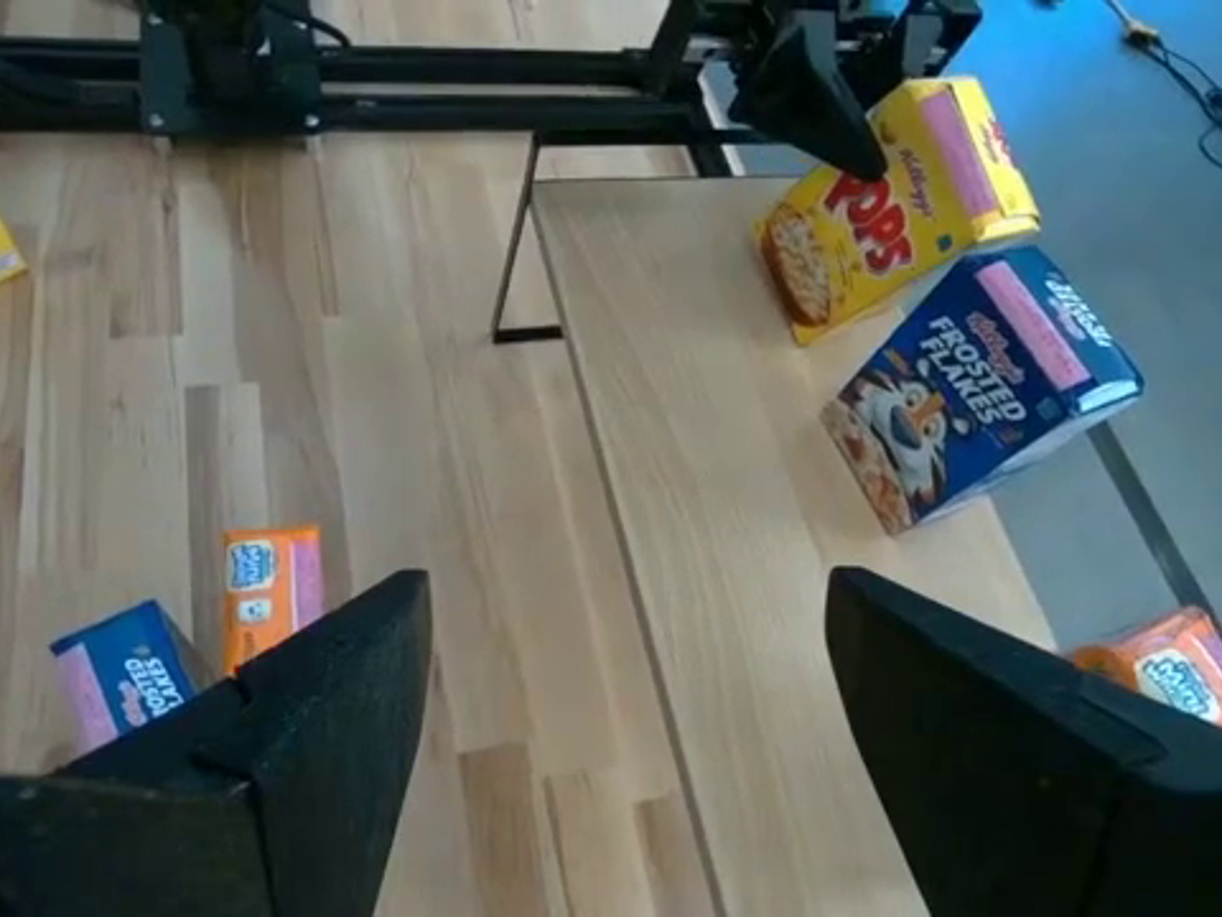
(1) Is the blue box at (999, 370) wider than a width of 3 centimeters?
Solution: Yes.
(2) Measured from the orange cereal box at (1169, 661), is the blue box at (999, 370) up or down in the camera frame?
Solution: up
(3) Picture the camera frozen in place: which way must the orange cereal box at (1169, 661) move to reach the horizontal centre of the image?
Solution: left
